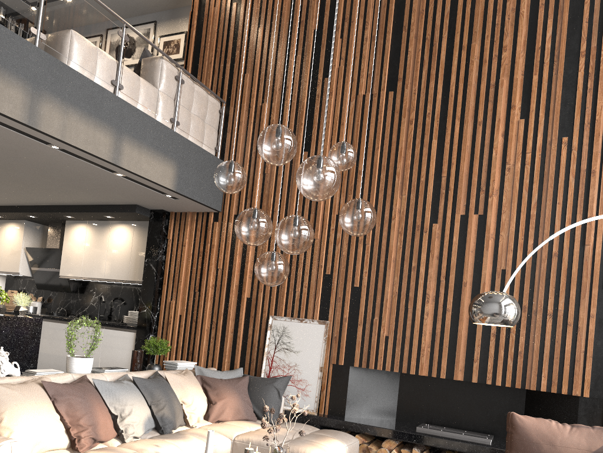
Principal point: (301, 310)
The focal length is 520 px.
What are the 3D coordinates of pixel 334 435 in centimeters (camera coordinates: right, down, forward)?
(30, 116, 478)

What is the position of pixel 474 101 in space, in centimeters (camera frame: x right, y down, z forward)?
(171, -206, 510)

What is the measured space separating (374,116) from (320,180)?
3.29 meters

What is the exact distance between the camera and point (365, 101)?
5.55m

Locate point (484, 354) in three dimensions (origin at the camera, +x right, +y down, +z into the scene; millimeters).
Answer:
(1737, 418, 4882)

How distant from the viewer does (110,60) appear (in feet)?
15.2

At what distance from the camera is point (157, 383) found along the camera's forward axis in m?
4.35

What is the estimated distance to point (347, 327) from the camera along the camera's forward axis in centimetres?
548

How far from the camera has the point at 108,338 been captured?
264 inches

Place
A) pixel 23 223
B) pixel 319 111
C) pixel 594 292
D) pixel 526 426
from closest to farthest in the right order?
pixel 526 426 < pixel 594 292 < pixel 319 111 < pixel 23 223

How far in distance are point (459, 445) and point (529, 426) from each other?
1125mm

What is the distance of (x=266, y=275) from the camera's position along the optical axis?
340 cm

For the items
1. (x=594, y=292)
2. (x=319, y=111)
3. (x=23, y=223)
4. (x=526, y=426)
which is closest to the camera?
(x=526, y=426)

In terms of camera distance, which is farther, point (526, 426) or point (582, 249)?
point (582, 249)

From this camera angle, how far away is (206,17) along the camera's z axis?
6.56 m

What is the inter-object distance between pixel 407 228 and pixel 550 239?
199cm

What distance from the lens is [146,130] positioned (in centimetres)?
499

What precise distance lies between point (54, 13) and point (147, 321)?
3.41m

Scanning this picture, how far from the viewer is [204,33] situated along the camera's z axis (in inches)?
258

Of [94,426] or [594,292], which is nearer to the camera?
[94,426]

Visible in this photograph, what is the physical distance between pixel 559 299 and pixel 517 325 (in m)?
0.42

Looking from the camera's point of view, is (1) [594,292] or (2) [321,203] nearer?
(1) [594,292]

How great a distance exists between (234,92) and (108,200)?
6.61 ft
